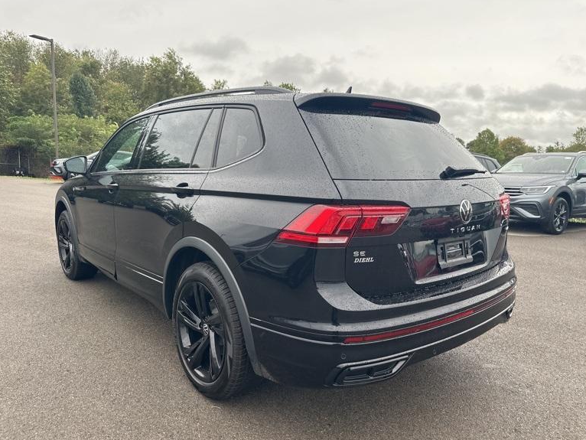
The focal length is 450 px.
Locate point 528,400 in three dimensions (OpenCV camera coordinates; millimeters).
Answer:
(1411, 1083, 2713)

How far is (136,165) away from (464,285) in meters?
2.52

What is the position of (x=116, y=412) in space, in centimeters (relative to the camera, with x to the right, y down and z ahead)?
(-97, 106, 247)

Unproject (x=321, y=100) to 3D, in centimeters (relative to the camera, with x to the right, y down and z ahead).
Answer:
(15, -63, 241)

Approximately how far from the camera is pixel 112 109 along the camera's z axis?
56327mm

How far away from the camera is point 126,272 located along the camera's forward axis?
3539 mm

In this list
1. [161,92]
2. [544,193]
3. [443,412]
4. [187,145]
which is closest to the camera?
[443,412]

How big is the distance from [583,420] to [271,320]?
6.15ft

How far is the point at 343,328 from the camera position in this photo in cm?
198

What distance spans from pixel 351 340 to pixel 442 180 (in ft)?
3.39

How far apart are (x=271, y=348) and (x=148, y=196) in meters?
1.55

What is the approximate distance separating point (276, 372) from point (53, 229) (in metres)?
7.14

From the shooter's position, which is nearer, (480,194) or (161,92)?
(480,194)

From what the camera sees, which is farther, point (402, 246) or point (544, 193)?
point (544, 193)

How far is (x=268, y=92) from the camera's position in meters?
2.67

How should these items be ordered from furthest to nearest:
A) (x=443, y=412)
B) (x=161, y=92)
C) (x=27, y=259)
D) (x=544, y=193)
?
(x=161, y=92)
(x=544, y=193)
(x=27, y=259)
(x=443, y=412)

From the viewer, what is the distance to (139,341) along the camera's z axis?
134 inches

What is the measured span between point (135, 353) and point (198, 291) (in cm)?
93

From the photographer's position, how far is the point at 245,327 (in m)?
2.29

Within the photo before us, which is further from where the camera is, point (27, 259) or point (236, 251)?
point (27, 259)

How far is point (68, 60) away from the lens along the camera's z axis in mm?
59021

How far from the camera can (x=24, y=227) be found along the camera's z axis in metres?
8.16

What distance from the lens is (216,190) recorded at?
2.56m
